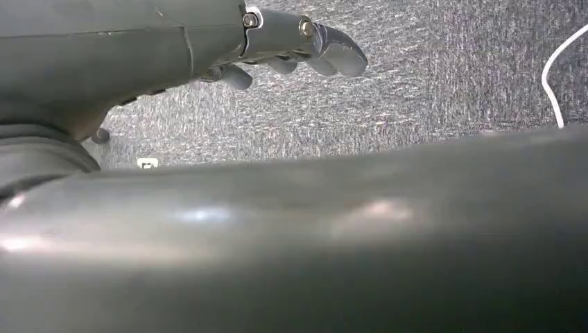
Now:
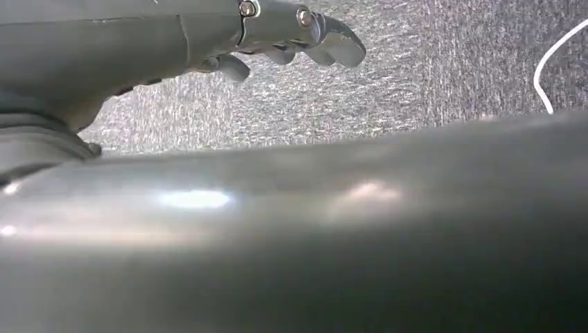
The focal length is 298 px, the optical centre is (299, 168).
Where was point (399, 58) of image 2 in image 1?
[406, 51]
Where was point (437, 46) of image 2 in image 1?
[444, 39]
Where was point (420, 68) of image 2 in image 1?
[426, 62]
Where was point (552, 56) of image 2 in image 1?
[562, 53]
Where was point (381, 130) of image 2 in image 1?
[384, 123]
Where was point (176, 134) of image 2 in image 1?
[182, 122]
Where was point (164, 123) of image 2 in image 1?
[170, 110]
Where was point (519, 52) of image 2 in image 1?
[528, 48]
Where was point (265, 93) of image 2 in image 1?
[270, 83]
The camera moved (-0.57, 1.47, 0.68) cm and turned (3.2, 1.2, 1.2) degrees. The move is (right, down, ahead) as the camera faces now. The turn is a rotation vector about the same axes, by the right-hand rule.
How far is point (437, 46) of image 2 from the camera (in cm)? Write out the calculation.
Match in image 1: (444, 39)
Lens distortion: small
With the camera's turn undone = (444, 39) rotated by (-3.2, -1.2, -1.2) degrees = (431, 57)
Parallax in y = 57 - 46 = 11 px
Pixels from centre = 57 - 168 = -111 px
Depth = (focal length * move down - pixels from centre * move ahead) / parallax = (298 * 1.47 - (-111) * 0.68) / 11 = (438.06 - (-75.48)) / 11 = 513.54 / 11 = 46.7 cm
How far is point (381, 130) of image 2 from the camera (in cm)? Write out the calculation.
Match in image 1: (384, 123)
Lens distortion: small
With the camera's turn undone = (384, 123) rotated by (-3.2, -1.2, -1.2) degrees = (376, 138)
Parallax in y = 138 - 130 = 8 px, too small to triangulate
Depth by eye ~ 49.8 cm
